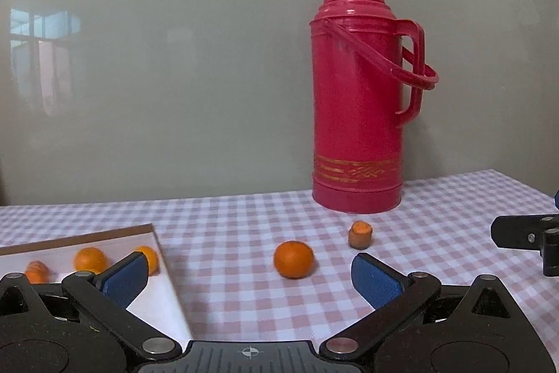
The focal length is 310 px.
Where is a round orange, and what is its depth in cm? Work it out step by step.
Position in the image: (293, 260)
Edge pixels: (294, 240), (294, 279)
Apparent size = 279 - 240 = 39 px
Physical size ~ 4.0 cm
Distance from the camera = focal length * physical size / apparent size = 310 * 4.0 / 39 = 31.8 cm
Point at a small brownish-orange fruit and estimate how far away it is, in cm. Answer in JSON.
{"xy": [360, 234], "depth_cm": 34.6}
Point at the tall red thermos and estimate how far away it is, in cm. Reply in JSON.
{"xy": [361, 104], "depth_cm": 40.9}
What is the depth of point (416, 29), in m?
0.35
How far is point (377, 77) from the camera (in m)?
0.39
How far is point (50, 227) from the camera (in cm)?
44.0
